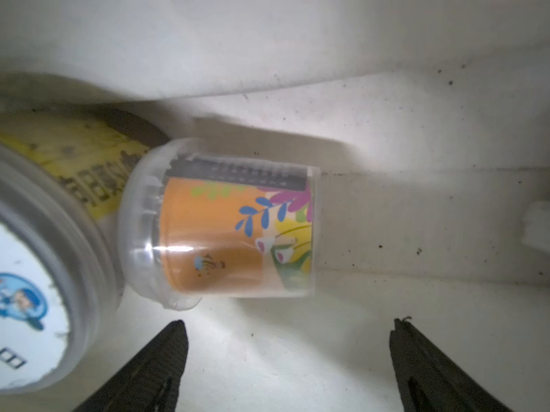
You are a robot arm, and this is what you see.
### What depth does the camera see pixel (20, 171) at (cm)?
7.3 cm.

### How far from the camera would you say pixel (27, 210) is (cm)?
Looks like 7.0 cm.

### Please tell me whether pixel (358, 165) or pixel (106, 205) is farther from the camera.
Pixel (358, 165) is farther.

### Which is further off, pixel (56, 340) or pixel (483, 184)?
Pixel (483, 184), I'd say.

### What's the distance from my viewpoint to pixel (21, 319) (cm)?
It's about 7.9 cm away.

